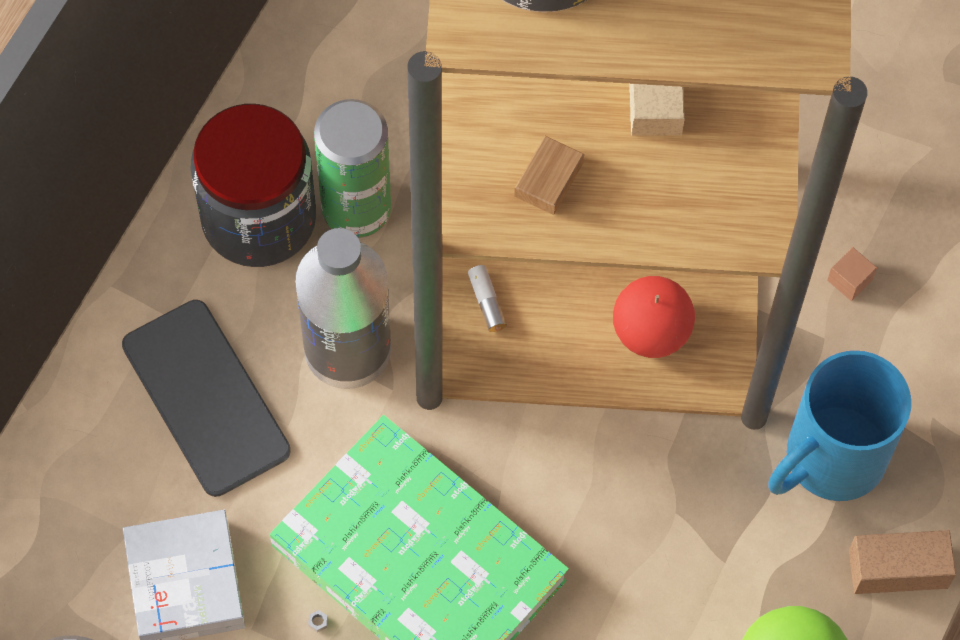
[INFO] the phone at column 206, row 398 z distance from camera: 2.01 m
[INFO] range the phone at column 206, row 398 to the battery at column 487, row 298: 0.22 m
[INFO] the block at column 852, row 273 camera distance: 2.04 m
